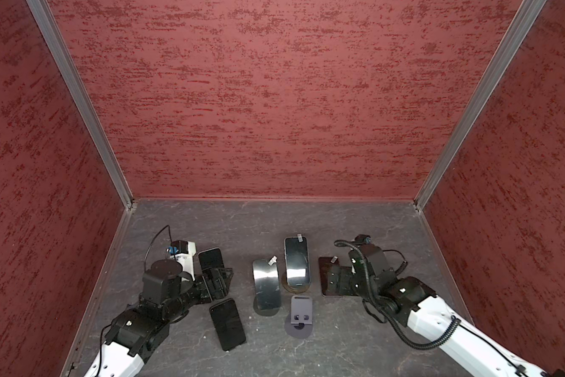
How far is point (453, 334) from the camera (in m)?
0.46
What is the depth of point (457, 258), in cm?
105.5
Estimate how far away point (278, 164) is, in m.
1.13
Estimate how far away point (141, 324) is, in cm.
52.4
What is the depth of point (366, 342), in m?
0.88
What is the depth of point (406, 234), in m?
1.14
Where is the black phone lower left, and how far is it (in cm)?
(227, 314), 81.7 cm
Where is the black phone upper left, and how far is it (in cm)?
(208, 259), 91.2 cm
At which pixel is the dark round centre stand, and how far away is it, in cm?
(268, 312), 92.4 cm
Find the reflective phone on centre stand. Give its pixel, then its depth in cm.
(267, 301), 88.5 cm
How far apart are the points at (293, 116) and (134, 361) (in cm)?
80.6
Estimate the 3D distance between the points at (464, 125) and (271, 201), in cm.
69.7
